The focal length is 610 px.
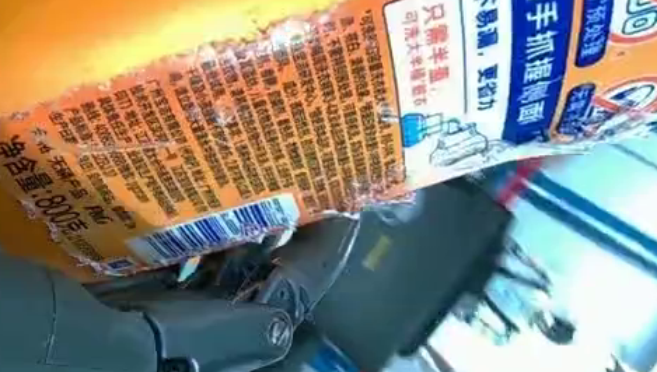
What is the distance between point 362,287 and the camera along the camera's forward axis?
1.082m

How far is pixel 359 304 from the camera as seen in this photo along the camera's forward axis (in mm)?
1074

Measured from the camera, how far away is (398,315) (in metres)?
1.027

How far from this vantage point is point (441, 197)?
106.8 centimetres
